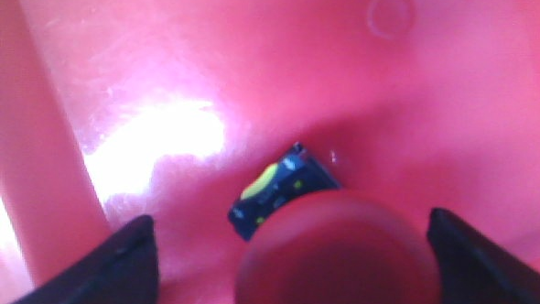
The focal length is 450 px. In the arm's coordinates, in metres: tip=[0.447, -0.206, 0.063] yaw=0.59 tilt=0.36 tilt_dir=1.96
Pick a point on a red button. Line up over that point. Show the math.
Red button: at (333, 276)
Going straight down, the gripper lands at: (301, 247)
Error right in the image ~ 0.003 m
Error up in the image ~ 0.004 m
Image right, in the arm's axes = (cos(yaw), sin(yaw)) = (cos(0.59), sin(0.59)) = (0.831, 0.556)
Image up, in the arm's axes = (-sin(yaw), cos(yaw)) = (-0.556, 0.831)
Move = error right * image right + error up * image up = 0.003 * (0.831, 0.556) + 0.004 * (-0.556, 0.831) = (0.000, 0.005) m
New position = tip + move = (0.447, -0.206) + (0.000, 0.005) = (0.447, -0.201) m
Distance to move = sqrt(0.000**2 + 0.005**2) = 0.005 m
Already lined up (within 0.02 m)? 0.005 < 0.02, so yes
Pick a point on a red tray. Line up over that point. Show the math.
Red tray: at (275, 34)
Going straight down, the gripper lands at: (301, 247)
Error right in the image ~ -0.005 m
Error up in the image ~ 0.063 m
Image right, in the arm's axes = (cos(yaw), sin(yaw)) = (cos(0.59), sin(0.59)) = (0.831, 0.556)
Image up, in the arm's axes = (-sin(yaw), cos(yaw)) = (-0.556, 0.831)
Move = error right * image right + error up * image up = -0.005 * (0.831, 0.556) + 0.063 * (-0.556, 0.831) = (-0.039, 0.050) m
New position = tip + move = (0.447, -0.206) + (-0.039, 0.050) = (0.408, -0.156) m
Distance to move = sqrt((-0.039)**2 + 0.050**2) = 0.063 m
Already lined up (within 0.02 m)? 0.063 >= 0.02, so no
